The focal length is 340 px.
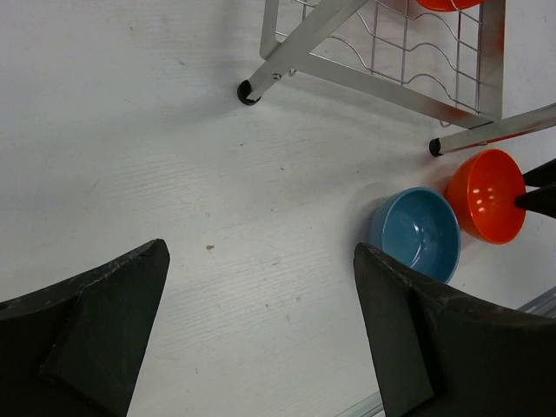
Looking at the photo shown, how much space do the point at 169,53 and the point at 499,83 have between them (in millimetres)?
354

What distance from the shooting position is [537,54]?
0.546 meters

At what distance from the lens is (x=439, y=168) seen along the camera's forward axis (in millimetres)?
435

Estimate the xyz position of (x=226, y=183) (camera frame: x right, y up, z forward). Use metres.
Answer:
(-0.042, 0.026, 0.315)

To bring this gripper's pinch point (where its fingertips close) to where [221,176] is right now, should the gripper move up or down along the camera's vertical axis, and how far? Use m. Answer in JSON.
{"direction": "up", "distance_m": 0.049}

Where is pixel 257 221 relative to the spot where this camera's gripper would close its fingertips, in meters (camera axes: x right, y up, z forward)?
(-0.008, 0.007, 0.177)

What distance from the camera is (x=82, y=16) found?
0.271m

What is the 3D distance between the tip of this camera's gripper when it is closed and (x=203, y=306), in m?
0.174

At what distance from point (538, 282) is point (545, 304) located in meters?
0.037

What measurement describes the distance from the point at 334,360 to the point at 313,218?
0.490 feet

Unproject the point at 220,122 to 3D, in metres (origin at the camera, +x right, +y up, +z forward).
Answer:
(-0.047, 0.082, 0.315)

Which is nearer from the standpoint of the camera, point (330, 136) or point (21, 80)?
point (21, 80)

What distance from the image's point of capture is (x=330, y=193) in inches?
14.29

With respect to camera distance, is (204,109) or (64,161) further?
(204,109)

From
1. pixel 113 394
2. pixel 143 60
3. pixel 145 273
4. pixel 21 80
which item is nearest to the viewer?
pixel 113 394

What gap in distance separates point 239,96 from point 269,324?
21.8cm

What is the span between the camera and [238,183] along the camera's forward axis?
1.049 feet

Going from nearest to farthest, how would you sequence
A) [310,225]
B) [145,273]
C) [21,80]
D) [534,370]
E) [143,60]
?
[534,370] → [145,273] → [21,80] → [143,60] → [310,225]

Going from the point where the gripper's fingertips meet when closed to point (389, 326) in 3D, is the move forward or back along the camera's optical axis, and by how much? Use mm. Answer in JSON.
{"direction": "back", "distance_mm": 45}

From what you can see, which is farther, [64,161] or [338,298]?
[338,298]

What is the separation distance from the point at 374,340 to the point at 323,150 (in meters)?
0.267

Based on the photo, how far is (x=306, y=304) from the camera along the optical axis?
343 mm

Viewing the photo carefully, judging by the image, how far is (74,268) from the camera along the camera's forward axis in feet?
0.854

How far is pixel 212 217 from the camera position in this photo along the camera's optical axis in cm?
30.8

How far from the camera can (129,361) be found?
11.4 cm

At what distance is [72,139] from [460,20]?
1.651ft

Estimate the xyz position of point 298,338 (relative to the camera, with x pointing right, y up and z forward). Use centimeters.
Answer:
(2.7, -12.5, 33.8)
